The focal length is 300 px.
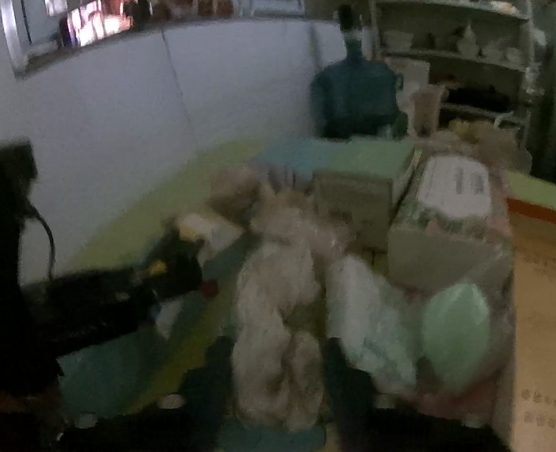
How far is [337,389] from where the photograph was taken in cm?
8.2

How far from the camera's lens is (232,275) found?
9.40 inches

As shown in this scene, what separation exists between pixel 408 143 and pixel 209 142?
1.318ft

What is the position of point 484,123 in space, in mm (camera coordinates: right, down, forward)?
(794, -432, 902)

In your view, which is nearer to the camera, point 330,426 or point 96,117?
point 330,426

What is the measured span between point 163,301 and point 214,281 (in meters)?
0.067

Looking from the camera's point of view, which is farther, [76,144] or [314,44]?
[314,44]

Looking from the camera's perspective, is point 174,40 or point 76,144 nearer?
point 76,144

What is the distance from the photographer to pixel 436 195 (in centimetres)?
18.3

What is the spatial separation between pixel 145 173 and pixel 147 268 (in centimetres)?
29.7

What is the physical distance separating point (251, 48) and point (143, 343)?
0.665 meters

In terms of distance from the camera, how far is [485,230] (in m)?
0.146

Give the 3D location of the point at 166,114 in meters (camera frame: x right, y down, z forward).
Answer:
(-0.184, -0.192, 0.449)

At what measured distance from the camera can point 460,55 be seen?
4.216 feet

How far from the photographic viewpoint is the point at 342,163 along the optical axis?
8.87 inches

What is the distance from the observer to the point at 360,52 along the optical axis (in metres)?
0.816

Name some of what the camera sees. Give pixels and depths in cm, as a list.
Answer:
- green puff (457, 329): 11.9 cm
- light green folded cloth (363, 318): 13.9 cm

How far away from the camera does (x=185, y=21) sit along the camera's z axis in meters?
0.429
